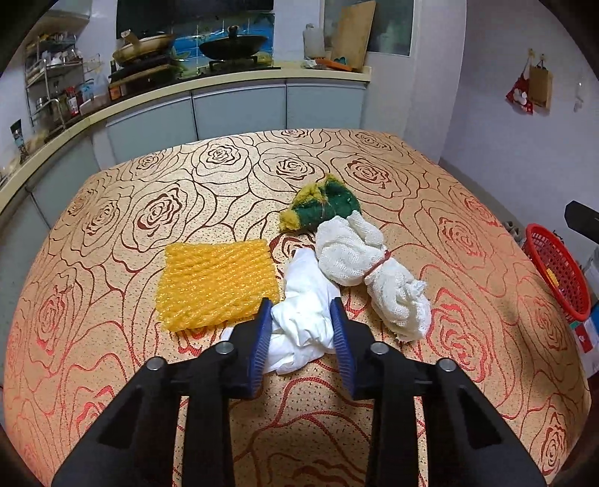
Operator: does the camera sit more than 20cm from the spot at <387, 289>
Robot: No
Operator: What's farther from the viewpoint: the spot at <159, 225> or the spot at <451, 196>?
Robot: The spot at <451, 196>
Operator: Depth of the spot at <282, 420> from the viewer?
Robot: 9.9cm
Operator: Could you check which is nearer to the camera, the spot at <164, 311> or the spot at <199, 277>?
Robot: The spot at <164, 311>
